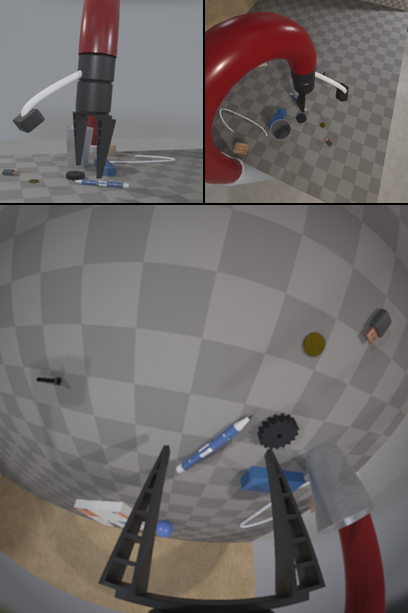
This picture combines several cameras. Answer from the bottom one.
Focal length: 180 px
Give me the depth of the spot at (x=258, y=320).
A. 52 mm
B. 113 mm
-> B
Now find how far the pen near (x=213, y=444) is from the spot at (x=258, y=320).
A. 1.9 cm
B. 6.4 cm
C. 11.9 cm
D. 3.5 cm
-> C
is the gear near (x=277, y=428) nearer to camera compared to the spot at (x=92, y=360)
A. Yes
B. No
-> B
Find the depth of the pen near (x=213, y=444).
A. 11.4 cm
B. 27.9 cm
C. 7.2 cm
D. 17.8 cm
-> D
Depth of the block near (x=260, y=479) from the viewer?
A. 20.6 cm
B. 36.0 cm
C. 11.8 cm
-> A
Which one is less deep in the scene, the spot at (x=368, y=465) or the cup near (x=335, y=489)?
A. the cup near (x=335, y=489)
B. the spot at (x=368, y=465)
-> A
